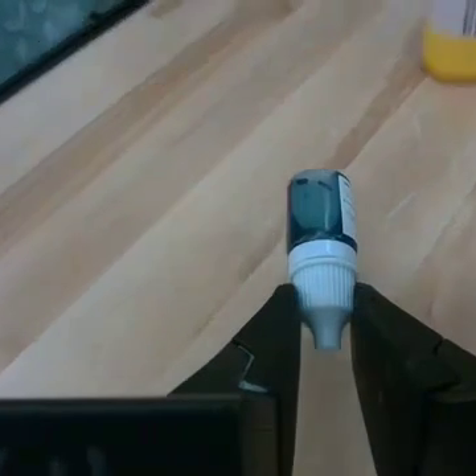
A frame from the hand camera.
[INFO] the white cap at (321, 259) depth (from camera): 10 centimeters
